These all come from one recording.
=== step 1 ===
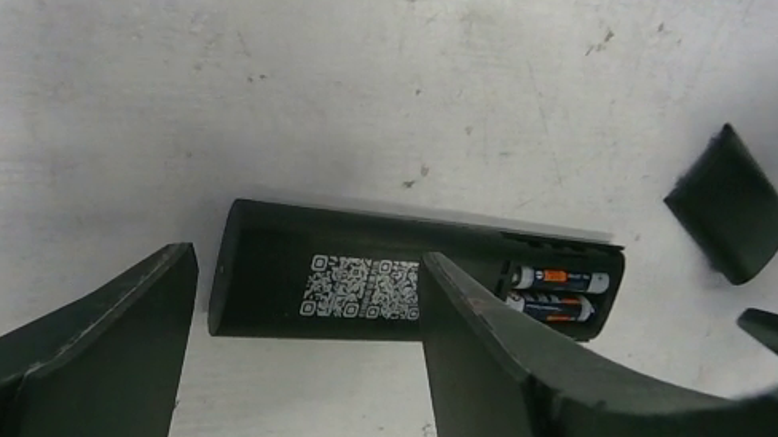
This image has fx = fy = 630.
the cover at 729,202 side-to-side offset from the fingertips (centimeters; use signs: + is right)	16.4
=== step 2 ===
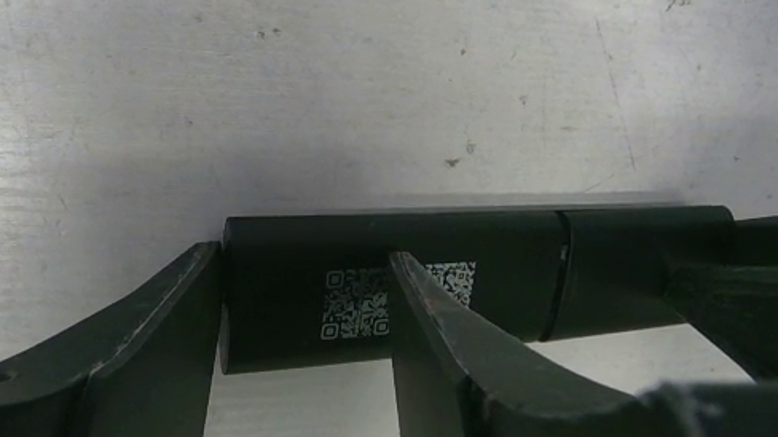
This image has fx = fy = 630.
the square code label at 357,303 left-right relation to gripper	right
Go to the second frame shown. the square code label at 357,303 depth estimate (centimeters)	15.0
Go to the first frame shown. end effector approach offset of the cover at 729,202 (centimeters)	7.4
